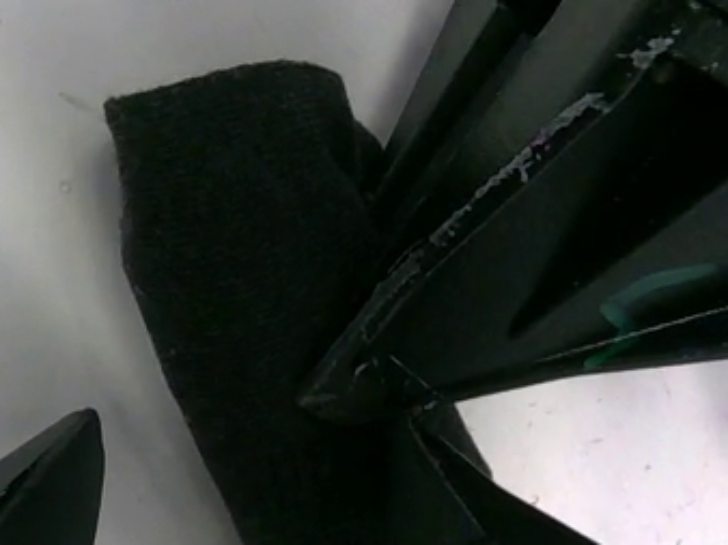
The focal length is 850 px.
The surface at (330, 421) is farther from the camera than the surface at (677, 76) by 3.7 cm.
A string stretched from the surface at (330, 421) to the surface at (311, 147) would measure 4.5 cm.
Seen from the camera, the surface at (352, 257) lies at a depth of 13.6 cm.
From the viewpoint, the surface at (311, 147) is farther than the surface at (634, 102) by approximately 2.9 cm.
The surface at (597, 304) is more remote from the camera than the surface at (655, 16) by 3.4 cm.
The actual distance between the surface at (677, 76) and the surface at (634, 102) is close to 0.6 cm.
